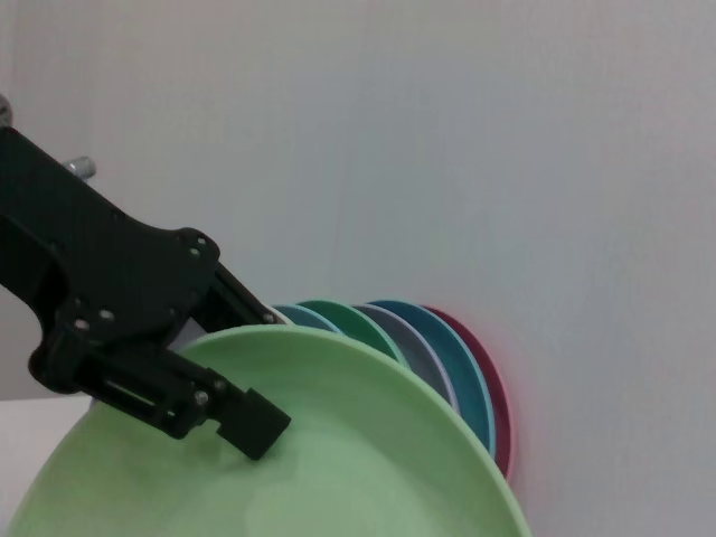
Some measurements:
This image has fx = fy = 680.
Comparing how far the point at 639,204 and the point at 234,214 are from the camera, the farther is the point at 234,214.
Measured in 3D, the distance from the point at 234,214 to the point at 301,41 is 18 centimetres.
Looking at the point at 437,167 and the point at 301,41, the camera sits closer to the point at 437,167.
The z-distance from the camera to the point at 604,95 is 43 centimetres.
In this photo, of the point at 316,263 and the point at 514,215, the more distant one is the point at 316,263.
